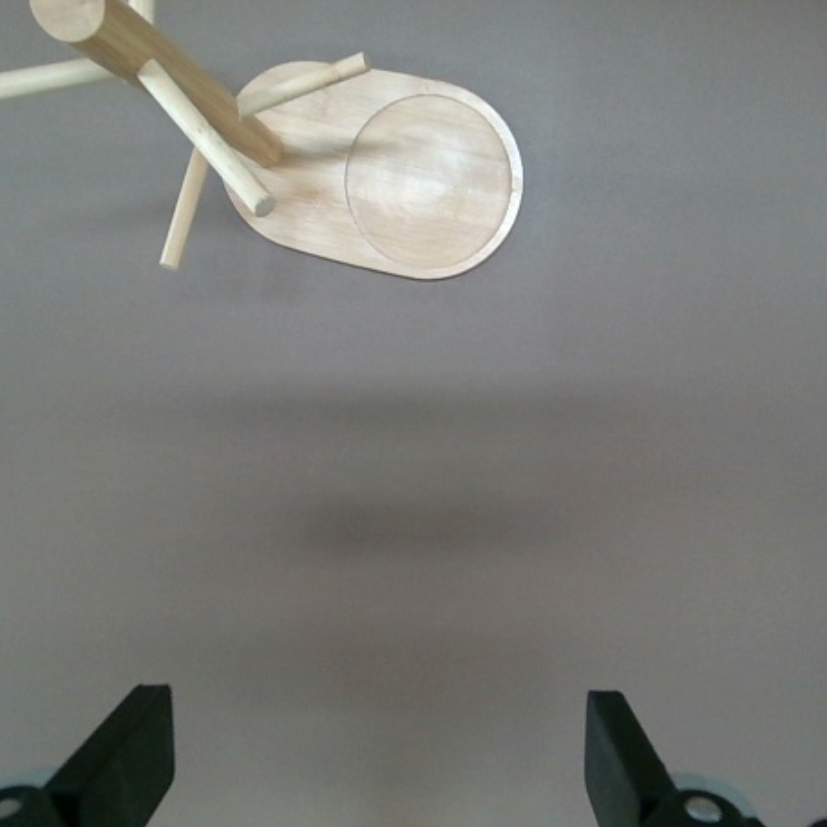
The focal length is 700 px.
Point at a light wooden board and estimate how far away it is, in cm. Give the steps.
Position in the image: (395, 178)
Edge pixels: (285, 145), (521, 204)
Size in pixels = √((521 − 285)² + (204 − 145)²) = 243 px
True size ≈ 17.3 cm
Distance from the camera = focal length × true size ÷ size in pixels = 700 × 17.3 ÷ 243 = 49.8 cm
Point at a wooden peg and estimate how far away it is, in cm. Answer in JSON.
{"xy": [98, 24], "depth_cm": 22.3}
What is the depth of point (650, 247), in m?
0.518
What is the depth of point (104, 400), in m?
0.542
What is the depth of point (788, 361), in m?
0.538
